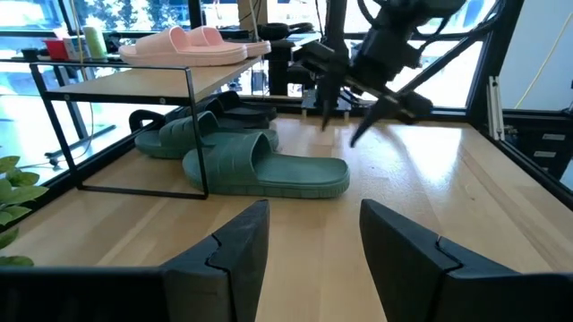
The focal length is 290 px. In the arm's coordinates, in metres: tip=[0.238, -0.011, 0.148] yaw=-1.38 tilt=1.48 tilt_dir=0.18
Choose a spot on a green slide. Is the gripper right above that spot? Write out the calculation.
Green slide: at (264, 170)
Where the gripper would land: below the picture
Gap right in the picture ≈ -0.044 m
Gap up in the picture ≈ 0.292 m
Picture right, in the arm's axes = (cos(yaw), sin(yaw)) = (cos(-1.38), sin(-1.38)) = (0.190, -0.982)
Picture up, in the arm's axes = (-sin(yaw), cos(yaw)) = (0.982, 0.190)
Move = gap right · picture right + gap up · picture up = -0.044 · (0.190, -0.982) + 0.292 · (0.982, 0.190) = (0.278, 0.099) m
Goal = tip + move = (0.238, -0.011) + (0.278, 0.099) = (0.516, 0.088) m
Distance to move = √(0.278² + 0.099²) = 0.295 m
Lined up (within 0.02 m)? 0.295 ≥ 0.02, so no
